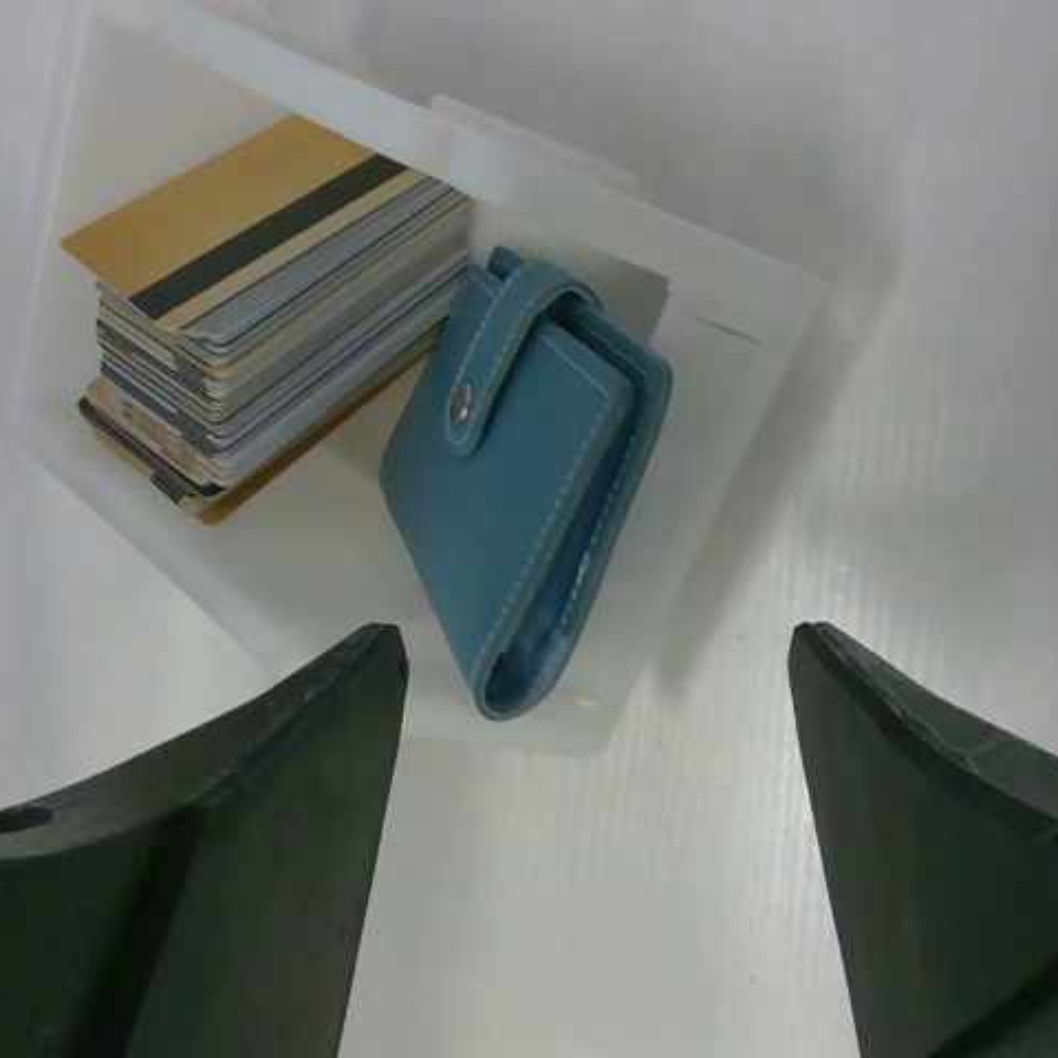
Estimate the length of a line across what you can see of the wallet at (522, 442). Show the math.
Physical span ≈ 8.2 cm
Edges: (445, 641), (583, 288)
Span in pixels = √((583 - 445)² + (641 - 288)²) = 379 px
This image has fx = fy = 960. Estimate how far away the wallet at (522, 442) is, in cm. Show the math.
Depth = focal length · physical span / span in pixels = 960 · 8.2 / 379 = 20.8 cm
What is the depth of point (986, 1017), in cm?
7.4
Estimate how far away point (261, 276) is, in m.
0.221
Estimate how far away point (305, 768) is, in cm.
10.0
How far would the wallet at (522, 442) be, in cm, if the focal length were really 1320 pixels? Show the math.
Depth = focal length · physical span / span in pixels = 1320 · 8.2 / 379 = 28.6 cm
